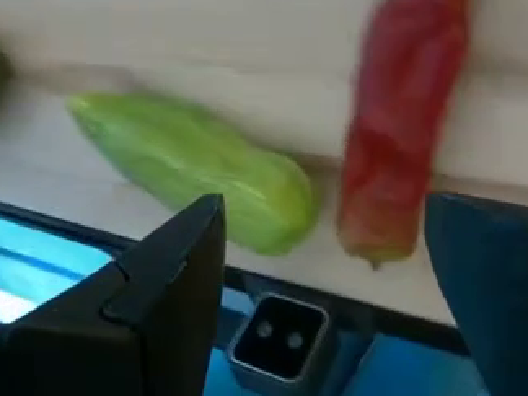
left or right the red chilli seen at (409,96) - Right.
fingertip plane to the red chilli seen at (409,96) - 2.5 inches.
